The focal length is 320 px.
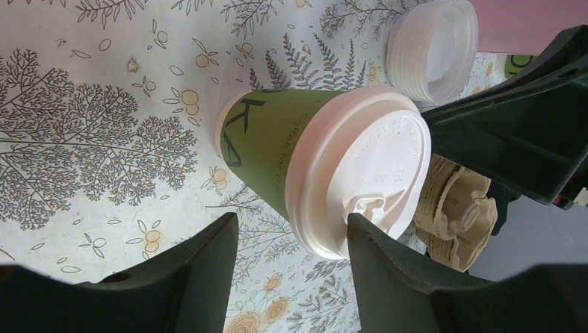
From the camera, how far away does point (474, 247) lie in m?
0.45

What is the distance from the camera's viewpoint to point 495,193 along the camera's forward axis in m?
0.48

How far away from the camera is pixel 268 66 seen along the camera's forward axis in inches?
9.26

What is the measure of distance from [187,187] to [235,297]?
12.1 centimetres

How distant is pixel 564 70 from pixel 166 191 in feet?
0.78

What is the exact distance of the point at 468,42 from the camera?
0.32m

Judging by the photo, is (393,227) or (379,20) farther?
(379,20)

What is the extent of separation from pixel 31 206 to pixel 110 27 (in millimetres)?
103

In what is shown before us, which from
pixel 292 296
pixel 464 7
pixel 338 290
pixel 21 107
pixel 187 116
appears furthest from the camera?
pixel 338 290

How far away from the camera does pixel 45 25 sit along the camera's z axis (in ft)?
0.50

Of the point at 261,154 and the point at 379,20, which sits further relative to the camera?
the point at 379,20

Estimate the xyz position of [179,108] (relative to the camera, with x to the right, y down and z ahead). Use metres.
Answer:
(-0.072, -0.036, 0.203)

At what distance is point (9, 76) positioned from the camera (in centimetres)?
14.9

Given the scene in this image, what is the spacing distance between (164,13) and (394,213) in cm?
16.7

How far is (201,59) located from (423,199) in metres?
0.26

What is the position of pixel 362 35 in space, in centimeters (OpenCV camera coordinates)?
(6.1, -11.6, 28.7)

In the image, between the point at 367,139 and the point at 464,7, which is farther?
the point at 464,7

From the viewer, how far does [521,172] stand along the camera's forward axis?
0.576ft

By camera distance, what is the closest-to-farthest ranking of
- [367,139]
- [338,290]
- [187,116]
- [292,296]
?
[367,139] → [187,116] → [292,296] → [338,290]

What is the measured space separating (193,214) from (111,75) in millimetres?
105

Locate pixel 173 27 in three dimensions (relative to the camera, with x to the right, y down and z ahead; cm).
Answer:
(-6.9, -8.0, 18.7)

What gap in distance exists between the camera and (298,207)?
0.14m

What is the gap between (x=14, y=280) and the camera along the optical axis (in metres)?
0.04
